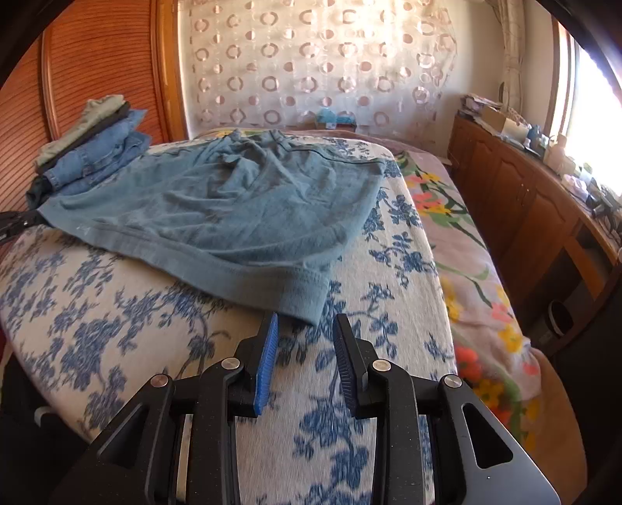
How far from the camera would you say point (350,213) is? (in mm) 210
How much distance separates the camera from point (369,175)? (in mm) 270
I'm trying to figure out if point (480,269) or point (165,235) is closer to the camera. Which? point (165,235)
How much further from the lens than point (161,83) is point (325,78)? (in mm) 645
Work out how far point (380,75) is from the camera's viewpoint. (in mm) 1436
